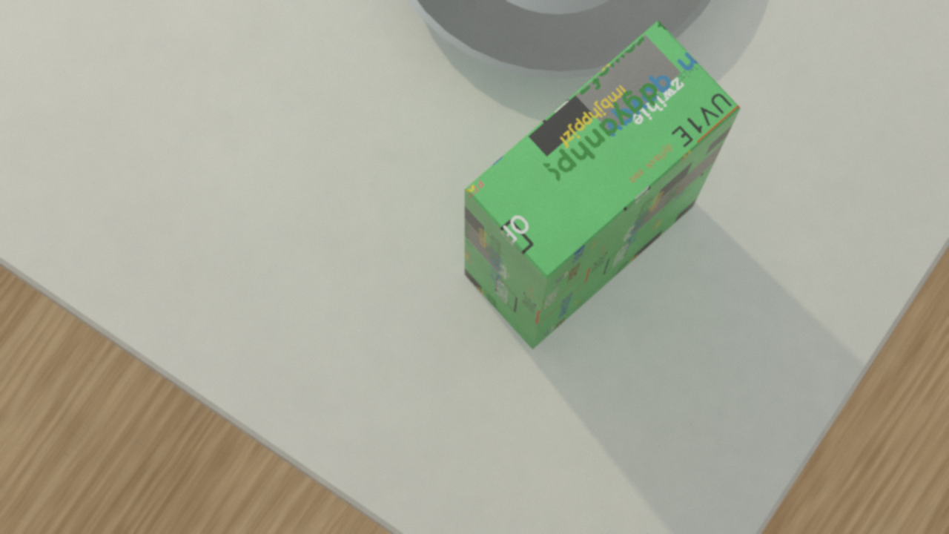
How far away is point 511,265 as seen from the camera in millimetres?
783

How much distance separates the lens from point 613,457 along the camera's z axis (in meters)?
0.892

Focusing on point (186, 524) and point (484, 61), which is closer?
point (484, 61)

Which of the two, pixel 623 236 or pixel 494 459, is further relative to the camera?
pixel 494 459

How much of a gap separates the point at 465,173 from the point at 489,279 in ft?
0.240

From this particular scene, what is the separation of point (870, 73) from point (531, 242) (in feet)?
0.793

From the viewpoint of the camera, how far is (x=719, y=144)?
0.796 meters

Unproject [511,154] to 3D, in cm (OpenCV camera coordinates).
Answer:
(1.2, -3.8, 74.8)

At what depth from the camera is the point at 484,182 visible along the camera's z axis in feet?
2.449

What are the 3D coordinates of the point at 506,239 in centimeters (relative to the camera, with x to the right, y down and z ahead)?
(1.1, -0.9, 75.1)

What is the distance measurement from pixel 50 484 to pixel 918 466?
587 millimetres

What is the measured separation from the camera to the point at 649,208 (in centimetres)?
79.6

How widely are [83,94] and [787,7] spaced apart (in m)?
0.295

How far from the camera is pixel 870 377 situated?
151.2 centimetres

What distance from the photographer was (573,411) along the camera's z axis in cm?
89.5

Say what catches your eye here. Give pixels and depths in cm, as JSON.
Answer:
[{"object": "box", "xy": [594, 184], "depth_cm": 74.6}]

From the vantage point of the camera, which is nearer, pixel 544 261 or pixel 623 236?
pixel 544 261

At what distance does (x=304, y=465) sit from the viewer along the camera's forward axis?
89.1cm
